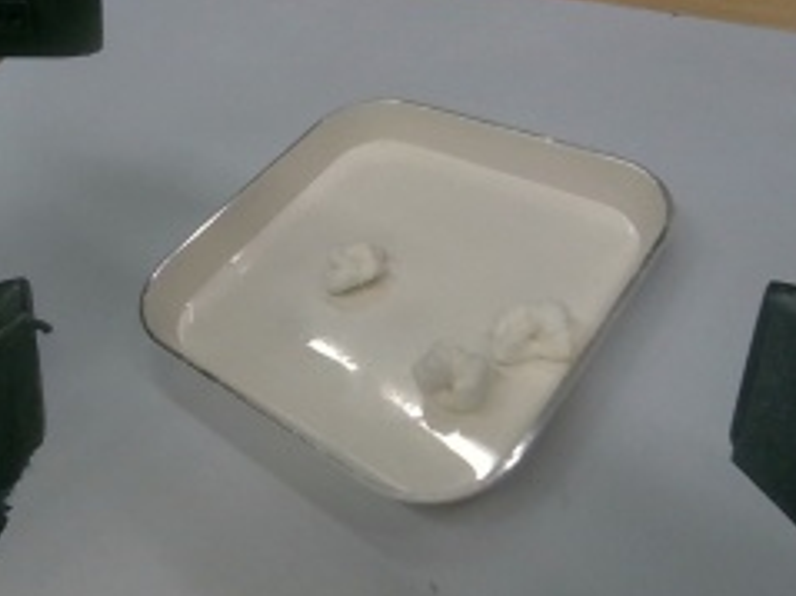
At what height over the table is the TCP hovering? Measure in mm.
Roughly 113 millimeters
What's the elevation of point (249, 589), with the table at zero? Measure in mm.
Roughly 0 millimeters
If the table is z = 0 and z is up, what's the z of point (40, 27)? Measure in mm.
Roughly 130 millimeters
